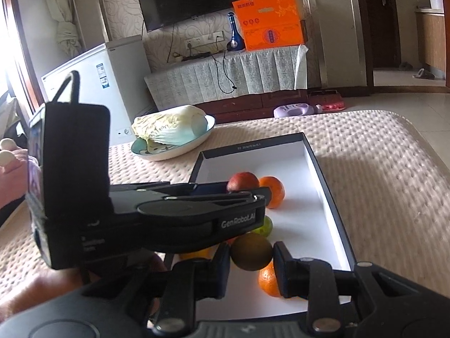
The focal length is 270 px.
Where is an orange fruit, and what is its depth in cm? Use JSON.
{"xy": [280, 188], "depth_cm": 32.7}
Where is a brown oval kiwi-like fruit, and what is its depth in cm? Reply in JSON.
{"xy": [252, 251], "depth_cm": 12.8}
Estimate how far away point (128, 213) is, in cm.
12.3
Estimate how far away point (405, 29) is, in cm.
254.7
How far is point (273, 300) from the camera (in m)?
0.229
